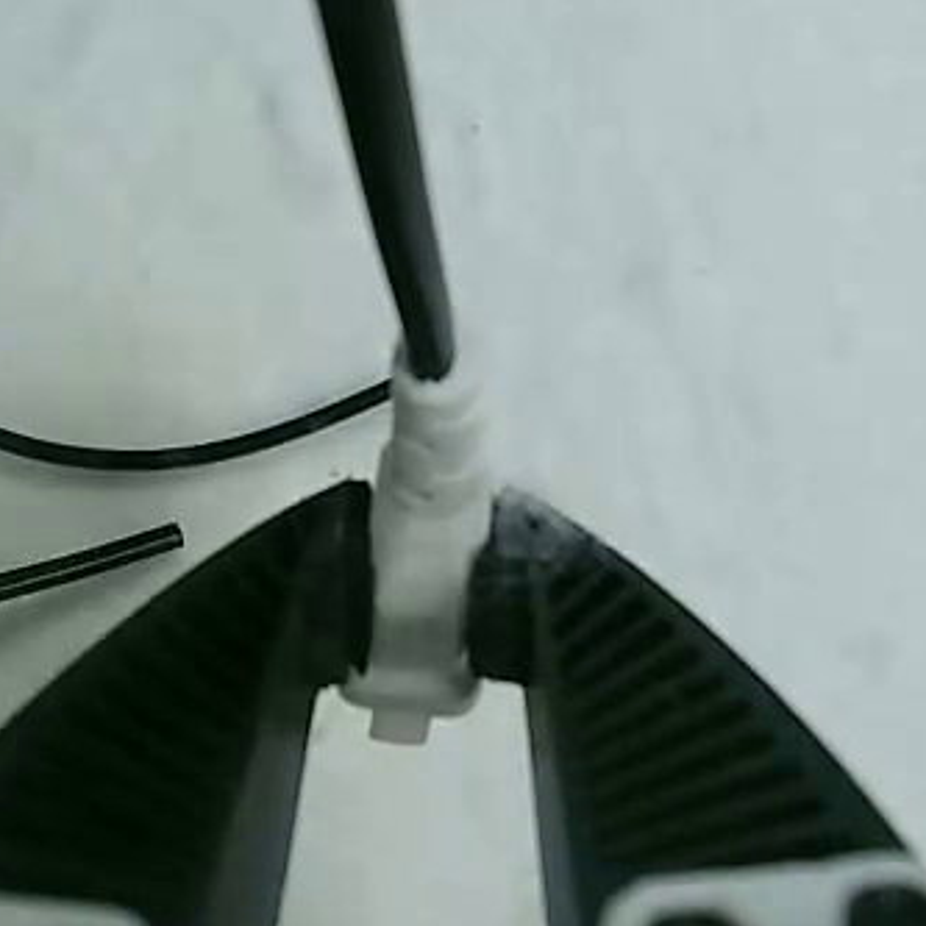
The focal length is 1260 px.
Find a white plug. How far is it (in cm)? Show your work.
Pixel: (429, 435)
Opposite edges: (374, 540), (476, 554)
Apparent size = sqrt((476 - 374)^2 + (554 - 540)^2) = 103 px
True size: about 1.0 cm
Depth = focal length * true size / apparent size = 1260 * 1.0 / 103 = 12.2 cm
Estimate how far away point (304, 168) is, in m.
0.220
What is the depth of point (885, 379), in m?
0.209
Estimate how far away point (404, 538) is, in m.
0.125
